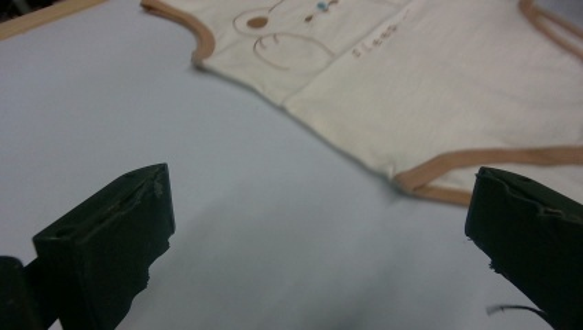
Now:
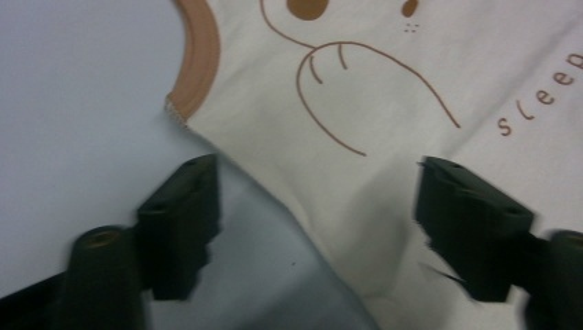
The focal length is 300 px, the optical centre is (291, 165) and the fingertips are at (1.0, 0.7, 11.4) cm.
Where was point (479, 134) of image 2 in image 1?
[342, 56]
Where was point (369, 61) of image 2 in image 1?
[288, 39]
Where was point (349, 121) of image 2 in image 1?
[280, 59]
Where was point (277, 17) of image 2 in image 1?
[242, 28]
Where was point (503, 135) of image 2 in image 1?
[355, 56]
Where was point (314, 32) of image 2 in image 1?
[261, 32]
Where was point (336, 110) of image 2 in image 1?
[273, 56]
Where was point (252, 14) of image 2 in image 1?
[229, 28]
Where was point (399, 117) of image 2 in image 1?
[304, 55]
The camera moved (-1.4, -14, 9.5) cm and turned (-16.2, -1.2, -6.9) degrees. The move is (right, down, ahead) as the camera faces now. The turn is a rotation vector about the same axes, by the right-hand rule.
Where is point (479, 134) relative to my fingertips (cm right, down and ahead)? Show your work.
In image 1: (342, 56)
Lens distortion: small
Corrected for the turn = (342, 56) rotated by (16.2, 1.2, 6.9) degrees = (378, -46)
Shift in y = -46 − 134 = -180 px
Pixels from centre = -46 − 165 = -211 px
Depth = (focal length × move down − pixels from centre × move ahead) ÷ shift = (300 × (-14) − (-211) × 9.5) ÷ (-180) = (-4200 − (-2004.5)) ÷ (-180) = -2195.5 ÷ (-180) = 12.2 cm
Right of the camera = (x − centre x) × depth ÷ focal length = (479 − 291) × 12.2 ÷ 300 = 7.6 cm
Down from the camera = (y − centre y) × depth ÷ focal length = (134 − 165) × 12.2 ÷ 300 = -1.3 cm
From the fingertips = (right, down, depth) − fingertips = (7.6, -1.3, 12.2) − (1.0, 0.7, 11.4) = (6.6, -2.0, 0.8) cm
Between the fingers? no
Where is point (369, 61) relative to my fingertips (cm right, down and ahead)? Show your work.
In image 1: (288, 39)
Lens distortion: small
Corrected for the turn = (288, 39) rotated by (16.2, 1.2, 6.9) degrees = (318, -77)
Shift in y = -77 − 61 = -138 px
Pixels from centre = -77 − 165 = -242 px
Depth = (focal length × move down − pixels from centre × move ahead) ÷ shift = (300 × (-14) − (-242) × 9.5) ÷ (-138) = (-4200 − (-2299)) ÷ (-138) = -1901 ÷ (-138) = 13.8 cm
Right of the camera = (x − centre x) × depth ÷ focal length = (369 − 291) × 13.8 ÷ 300 = 3.6 cm
Down from the camera = (y − centre y) × depth ÷ focal length = (61 − 165) × 13.8 ÷ 300 = -4.8 cm
From the fingertips = (right, down, depth) − fingertips = (3.6, -4.8, 13.8) − (1.0, 0.7, 11.4) = (2.6, -5.5, 2.4) cm
Between the fingers? no
